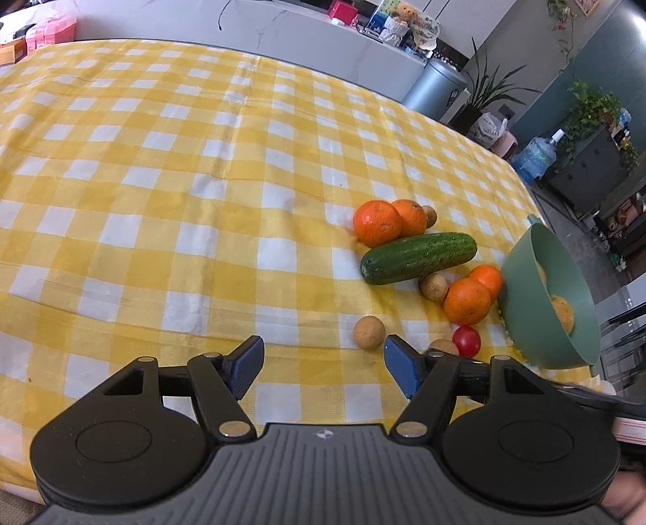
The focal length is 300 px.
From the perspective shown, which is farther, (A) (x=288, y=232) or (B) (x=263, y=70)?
(B) (x=263, y=70)

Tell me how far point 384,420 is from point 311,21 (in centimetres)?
167.7

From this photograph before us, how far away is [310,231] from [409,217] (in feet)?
0.318

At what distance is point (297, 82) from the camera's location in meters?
0.399

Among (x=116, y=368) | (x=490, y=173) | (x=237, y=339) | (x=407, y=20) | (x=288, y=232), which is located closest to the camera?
(x=116, y=368)

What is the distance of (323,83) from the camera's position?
16.97 inches

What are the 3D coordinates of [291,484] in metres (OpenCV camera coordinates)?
(-0.006, 0.039, 0.044)

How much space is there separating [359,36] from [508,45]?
116.9cm

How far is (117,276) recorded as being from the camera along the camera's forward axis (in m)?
0.170

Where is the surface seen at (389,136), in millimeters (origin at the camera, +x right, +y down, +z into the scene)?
(96, -200, 415)

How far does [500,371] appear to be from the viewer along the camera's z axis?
8.2 cm

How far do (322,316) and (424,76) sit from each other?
164.4cm

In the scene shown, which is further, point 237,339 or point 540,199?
point 540,199

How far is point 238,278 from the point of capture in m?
0.209

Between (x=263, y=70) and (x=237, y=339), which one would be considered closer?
(x=237, y=339)

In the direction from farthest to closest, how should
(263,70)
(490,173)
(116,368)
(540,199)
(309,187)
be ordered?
(540,199)
(490,173)
(263,70)
(309,187)
(116,368)

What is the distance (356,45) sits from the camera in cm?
129.0

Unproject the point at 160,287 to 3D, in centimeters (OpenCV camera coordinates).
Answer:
(-11.0, 1.2, 18.1)

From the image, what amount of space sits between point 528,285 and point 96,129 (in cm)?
47.1

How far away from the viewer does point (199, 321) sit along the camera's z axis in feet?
0.595

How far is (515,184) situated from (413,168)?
0.384 metres

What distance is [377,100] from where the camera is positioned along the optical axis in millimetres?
480

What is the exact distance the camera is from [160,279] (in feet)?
0.601
